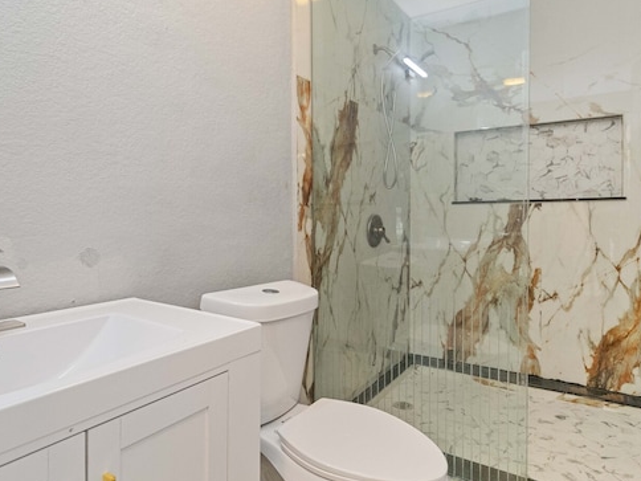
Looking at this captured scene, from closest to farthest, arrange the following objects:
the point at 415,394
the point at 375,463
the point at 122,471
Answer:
the point at 122,471 → the point at 375,463 → the point at 415,394

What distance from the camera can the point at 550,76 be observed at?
2.60m

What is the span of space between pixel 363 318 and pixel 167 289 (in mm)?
1140

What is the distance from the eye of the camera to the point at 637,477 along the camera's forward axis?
5.79 feet

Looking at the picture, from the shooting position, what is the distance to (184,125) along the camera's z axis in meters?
1.28

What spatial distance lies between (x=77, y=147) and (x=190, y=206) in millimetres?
375

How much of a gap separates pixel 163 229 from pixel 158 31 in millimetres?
586

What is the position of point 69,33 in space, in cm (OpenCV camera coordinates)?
(-62, -51, 99)

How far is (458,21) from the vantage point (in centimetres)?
182

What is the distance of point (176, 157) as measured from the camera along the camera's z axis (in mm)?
1265

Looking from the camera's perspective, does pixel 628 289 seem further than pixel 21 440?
Yes

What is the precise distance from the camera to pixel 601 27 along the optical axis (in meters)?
2.46

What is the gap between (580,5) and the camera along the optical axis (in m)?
2.50

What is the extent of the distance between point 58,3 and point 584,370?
3025 millimetres

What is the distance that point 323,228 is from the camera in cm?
194

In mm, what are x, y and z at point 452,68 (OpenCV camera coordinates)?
(575, -757, 1842)

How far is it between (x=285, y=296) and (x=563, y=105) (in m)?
2.23

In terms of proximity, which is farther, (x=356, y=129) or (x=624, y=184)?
(x=624, y=184)

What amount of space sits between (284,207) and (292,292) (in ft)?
1.50

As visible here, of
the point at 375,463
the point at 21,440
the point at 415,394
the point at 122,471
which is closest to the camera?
the point at 21,440

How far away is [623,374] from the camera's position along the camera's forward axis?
248cm

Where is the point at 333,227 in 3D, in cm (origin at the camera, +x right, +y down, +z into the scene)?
(6, -6, 198)

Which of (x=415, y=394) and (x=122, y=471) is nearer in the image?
(x=122, y=471)
